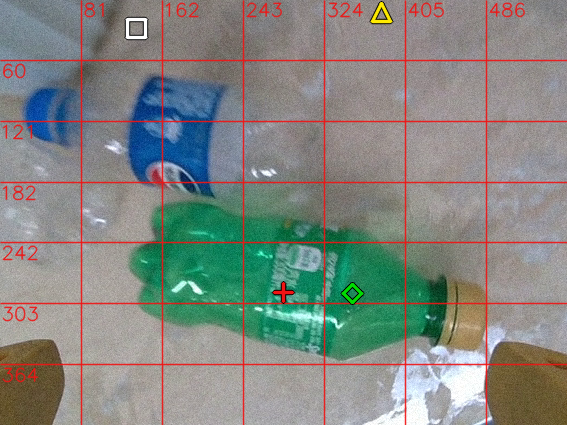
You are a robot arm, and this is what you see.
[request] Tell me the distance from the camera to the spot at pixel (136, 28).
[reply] About 25.8 centimetres
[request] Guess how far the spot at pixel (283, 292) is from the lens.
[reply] About 17.9 centimetres
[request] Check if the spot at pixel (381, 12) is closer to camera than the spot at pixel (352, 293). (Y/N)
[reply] N
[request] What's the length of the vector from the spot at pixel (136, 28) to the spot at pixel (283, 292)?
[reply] About 19.0 centimetres
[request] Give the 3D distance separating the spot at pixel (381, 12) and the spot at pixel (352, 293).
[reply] About 15.2 centimetres
